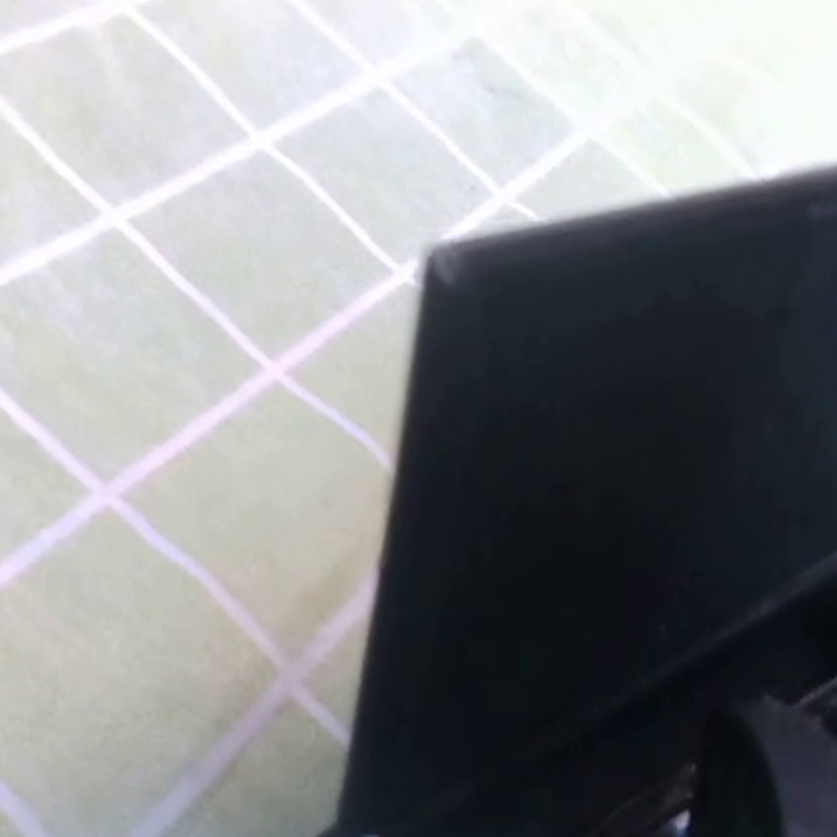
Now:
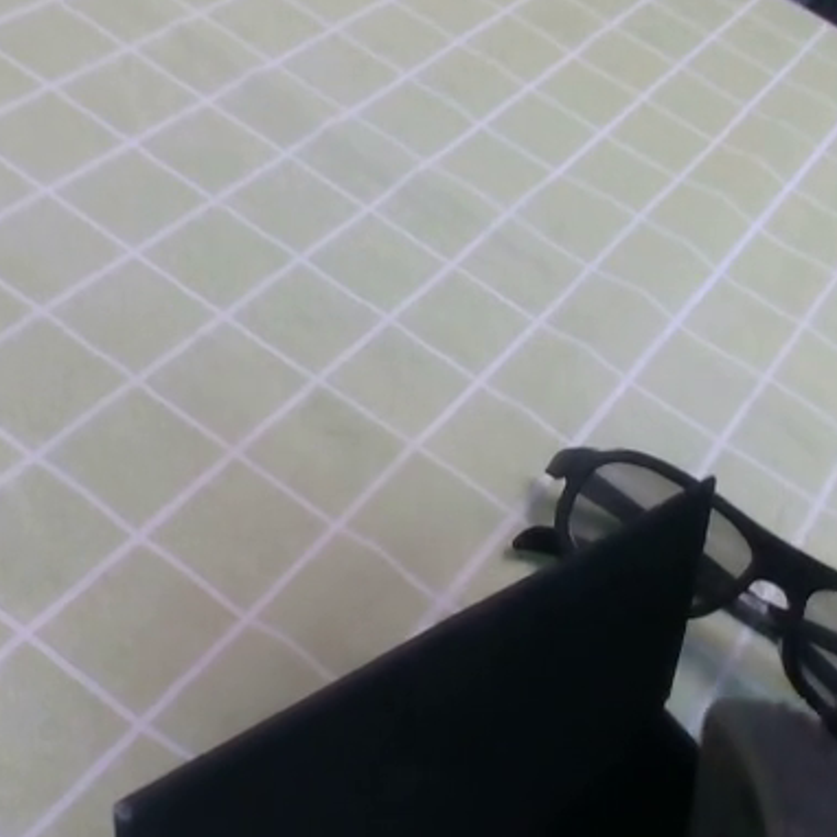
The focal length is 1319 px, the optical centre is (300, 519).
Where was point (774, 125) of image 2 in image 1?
out of view
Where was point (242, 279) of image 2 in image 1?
out of view
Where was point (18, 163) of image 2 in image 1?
out of view
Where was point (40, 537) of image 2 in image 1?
[136, 102]
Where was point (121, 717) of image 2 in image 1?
[250, 352]
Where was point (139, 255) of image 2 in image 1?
out of view
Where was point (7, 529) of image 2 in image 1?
[92, 79]
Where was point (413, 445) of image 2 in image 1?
[588, 127]
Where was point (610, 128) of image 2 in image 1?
out of view
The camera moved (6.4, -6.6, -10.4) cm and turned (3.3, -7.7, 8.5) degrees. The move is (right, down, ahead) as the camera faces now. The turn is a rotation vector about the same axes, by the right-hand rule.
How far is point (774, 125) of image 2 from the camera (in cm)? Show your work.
Same point in image 1: out of view, so can't triangulate
Depth ≈ 63.2 cm
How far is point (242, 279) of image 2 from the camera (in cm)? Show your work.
Same point in image 1: out of view, so can't triangulate
Depth ≈ 45.5 cm
